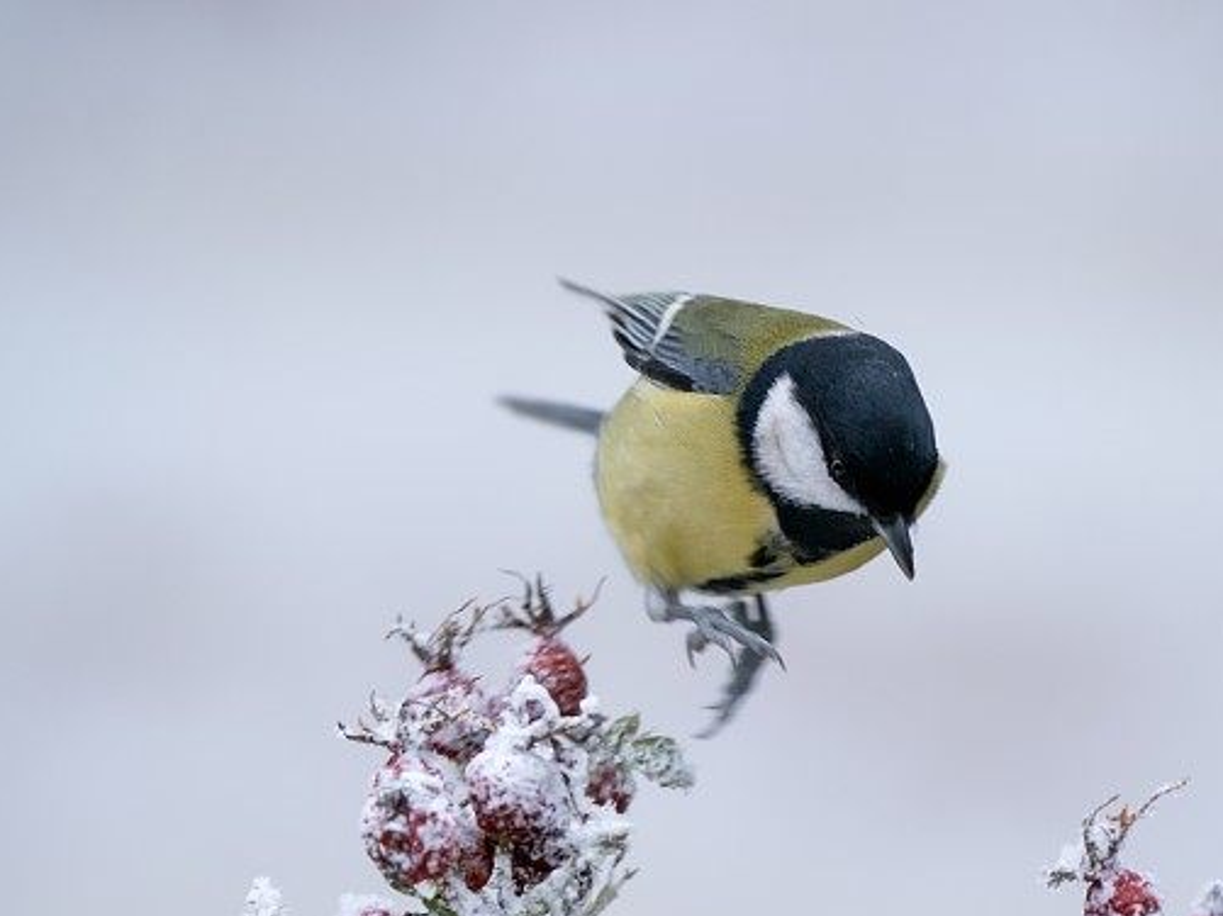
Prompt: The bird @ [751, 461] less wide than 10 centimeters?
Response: Yes

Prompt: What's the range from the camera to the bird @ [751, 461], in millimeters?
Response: Around 467 millimeters.

